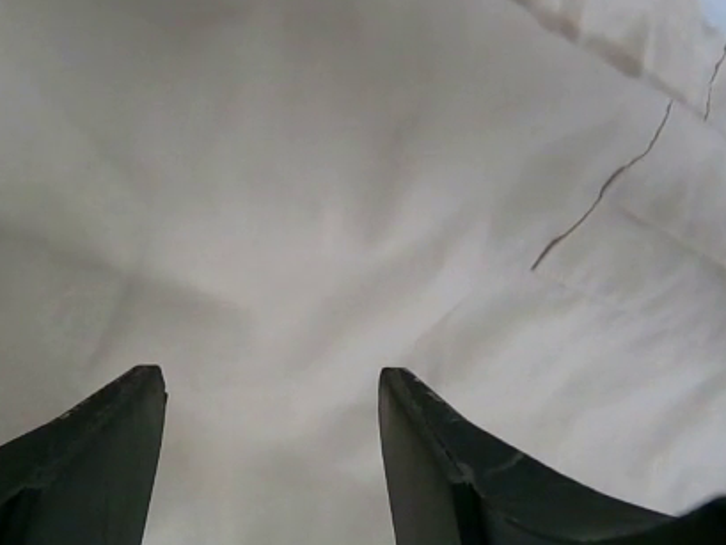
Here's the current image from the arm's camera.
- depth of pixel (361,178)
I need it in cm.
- Its depth is about 21.0 centimetres.
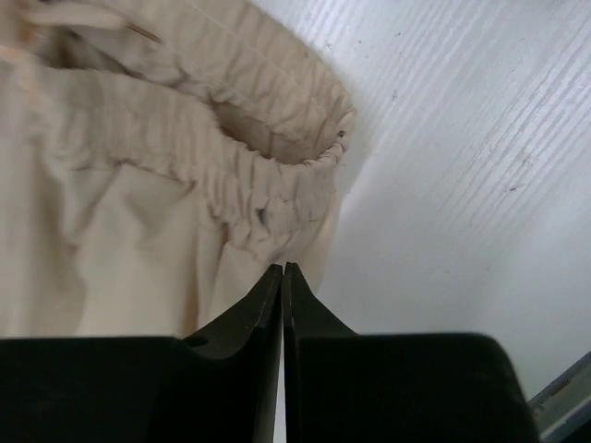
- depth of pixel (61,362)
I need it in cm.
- Its depth is about 3.2 centimetres.
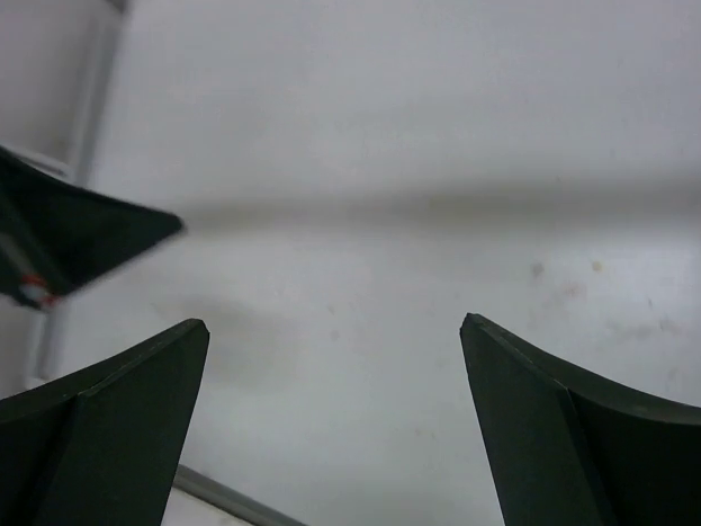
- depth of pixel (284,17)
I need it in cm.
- Its depth is about 52.9 centimetres.
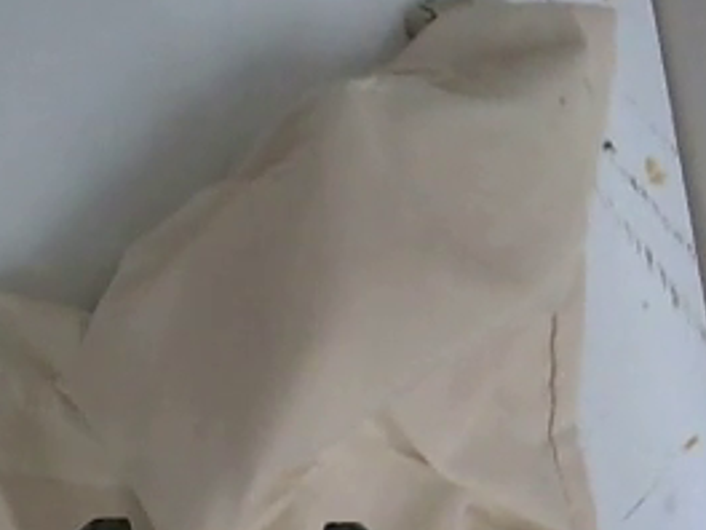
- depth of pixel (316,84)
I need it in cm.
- Its depth is about 32.0 centimetres.
